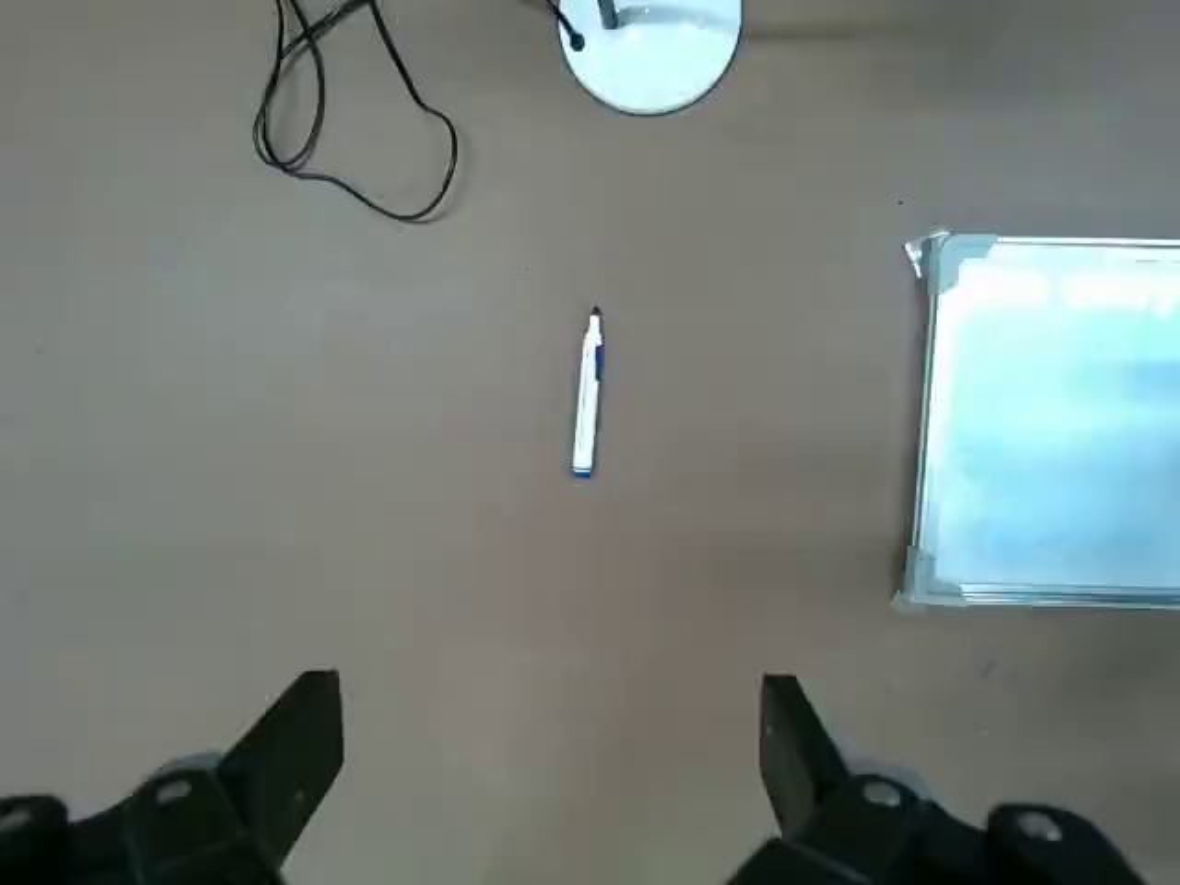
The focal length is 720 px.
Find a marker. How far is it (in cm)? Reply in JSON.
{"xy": [587, 395], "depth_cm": 58.0}
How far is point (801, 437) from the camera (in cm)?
58.4
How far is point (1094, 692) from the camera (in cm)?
60.0
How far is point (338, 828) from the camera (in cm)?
63.5
